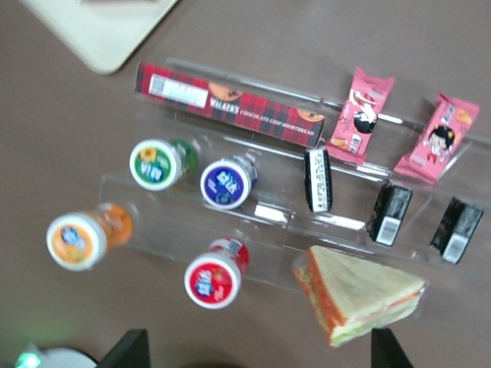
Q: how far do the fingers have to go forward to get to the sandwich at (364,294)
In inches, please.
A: The axial distance from the jaws to the sandwich at (364,294) is 8.6 in.
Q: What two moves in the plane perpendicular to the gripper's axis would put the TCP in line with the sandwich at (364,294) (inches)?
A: The alignment correction needed for the sandwich at (364,294) in gripper coordinates is 3.4 in right and 2.7 in down.
